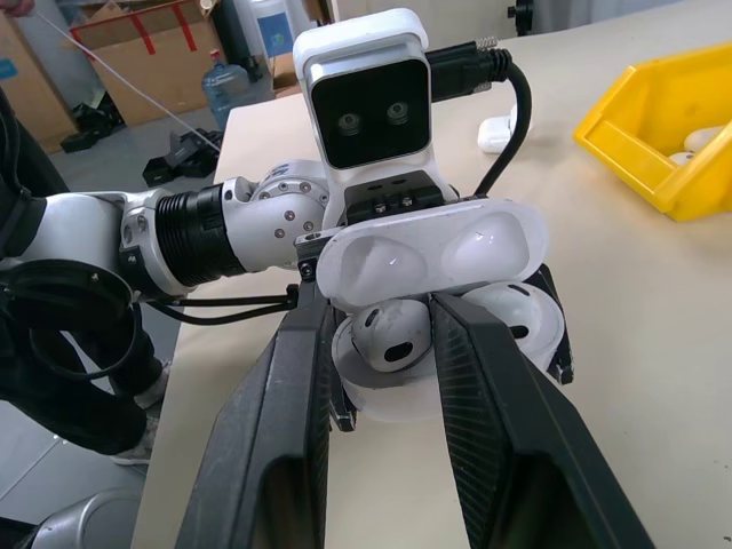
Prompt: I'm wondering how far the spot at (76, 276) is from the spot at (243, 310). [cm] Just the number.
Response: 13.2

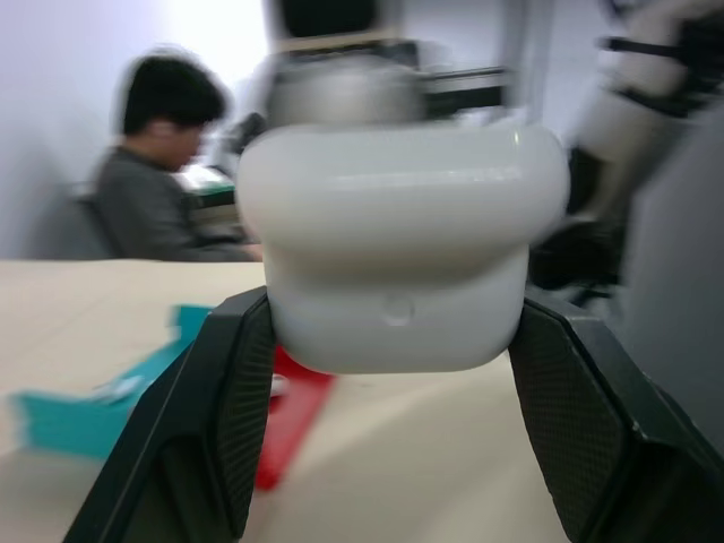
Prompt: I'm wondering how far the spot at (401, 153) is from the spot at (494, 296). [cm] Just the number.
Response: 3.1

